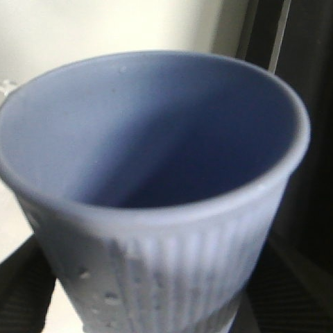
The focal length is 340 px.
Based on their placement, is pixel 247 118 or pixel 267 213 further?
pixel 247 118

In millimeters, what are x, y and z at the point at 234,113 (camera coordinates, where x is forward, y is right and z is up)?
(117, 23, 18)

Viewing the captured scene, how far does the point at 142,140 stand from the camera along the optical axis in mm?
139

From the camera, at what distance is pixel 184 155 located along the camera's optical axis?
0.458 ft

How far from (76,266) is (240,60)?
0.912 feet

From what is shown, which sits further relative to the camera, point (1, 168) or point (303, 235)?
point (303, 235)

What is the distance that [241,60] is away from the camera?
1.010ft

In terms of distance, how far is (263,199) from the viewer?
0.07 m

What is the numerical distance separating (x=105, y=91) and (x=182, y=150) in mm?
39

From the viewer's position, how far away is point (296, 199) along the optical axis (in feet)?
1.08

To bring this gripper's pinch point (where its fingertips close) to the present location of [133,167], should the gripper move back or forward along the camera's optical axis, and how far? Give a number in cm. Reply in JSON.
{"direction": "forward", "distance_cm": 2.7}

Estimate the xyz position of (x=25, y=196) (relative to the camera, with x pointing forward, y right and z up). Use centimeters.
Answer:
(6.8, -2.9, -0.6)

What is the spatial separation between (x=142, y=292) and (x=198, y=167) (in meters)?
0.07

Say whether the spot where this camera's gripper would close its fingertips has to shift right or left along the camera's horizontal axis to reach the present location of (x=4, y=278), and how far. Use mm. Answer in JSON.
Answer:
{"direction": "left", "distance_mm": 36}

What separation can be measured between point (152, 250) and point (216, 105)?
2.70 inches

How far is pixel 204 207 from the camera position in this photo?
0.07m

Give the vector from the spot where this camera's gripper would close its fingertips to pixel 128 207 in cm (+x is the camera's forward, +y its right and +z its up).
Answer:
(3.5, -1.4, 1.1)

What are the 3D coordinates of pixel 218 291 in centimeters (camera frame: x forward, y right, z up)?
(8.9, 1.3, -3.2)

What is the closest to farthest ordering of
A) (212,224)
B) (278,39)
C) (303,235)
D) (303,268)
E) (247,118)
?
(212,224) < (303,268) < (247,118) < (278,39) < (303,235)

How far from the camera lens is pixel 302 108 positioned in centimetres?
9.1

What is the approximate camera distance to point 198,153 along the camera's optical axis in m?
0.14

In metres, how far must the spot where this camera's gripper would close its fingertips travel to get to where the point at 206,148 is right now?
0.04

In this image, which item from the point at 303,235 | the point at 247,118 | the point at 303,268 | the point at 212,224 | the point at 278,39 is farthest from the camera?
the point at 303,235

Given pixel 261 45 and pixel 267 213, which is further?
pixel 261 45

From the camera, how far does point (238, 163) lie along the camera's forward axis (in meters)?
0.12

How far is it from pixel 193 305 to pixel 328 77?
1.015 feet
